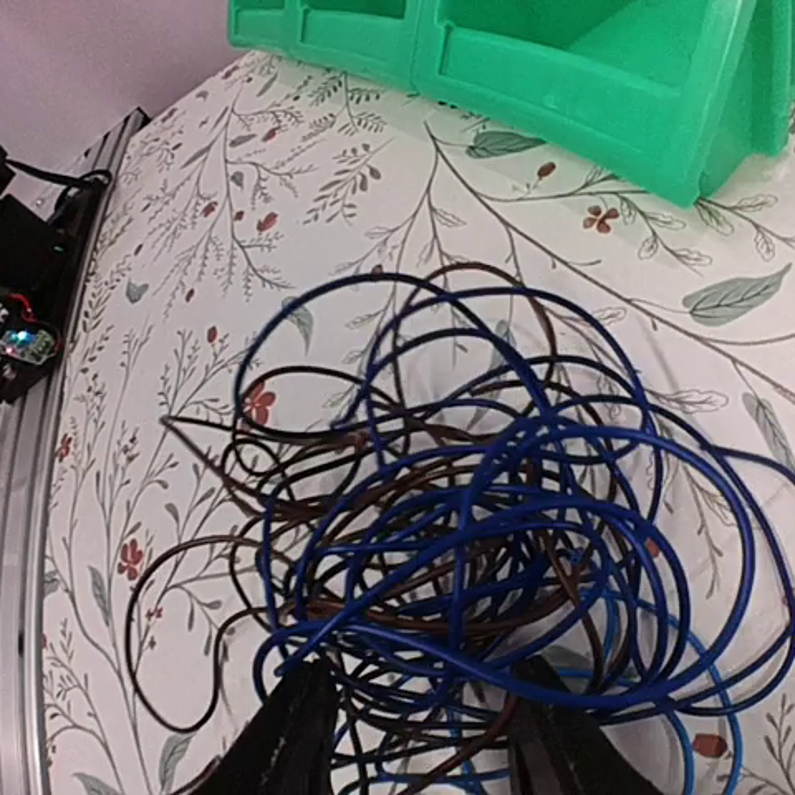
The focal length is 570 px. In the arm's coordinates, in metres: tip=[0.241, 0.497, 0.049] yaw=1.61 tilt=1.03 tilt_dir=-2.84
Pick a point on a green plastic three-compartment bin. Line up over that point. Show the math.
Green plastic three-compartment bin: pixel (663, 90)
Spot straight below the gripper: (437, 683)
Offset right in the picture ≈ 0.078 m
Offset up in the picture ≈ 0.122 m
Picture right, in the arm's axes = (cos(yaw), sin(yaw)) = (cos(1.61), sin(1.61)) = (-0.039, 0.999)
Picture up, in the arm's axes = (-sin(yaw), cos(yaw)) = (-0.999, -0.039)
Move = offset right × picture right + offset up × picture up = 0.078 × (-0.039, 0.999) + 0.122 × (-0.999, -0.039) = (-0.125, 0.073) m
Target = tip + move = (0.241, 0.497) + (-0.125, 0.073) = (0.116, 0.570) m
Distance to move = √((-0.125)² + 0.073²) = 0.145 m
Already lined up (within 0.02 m)? 0.145 ≥ 0.02, so no
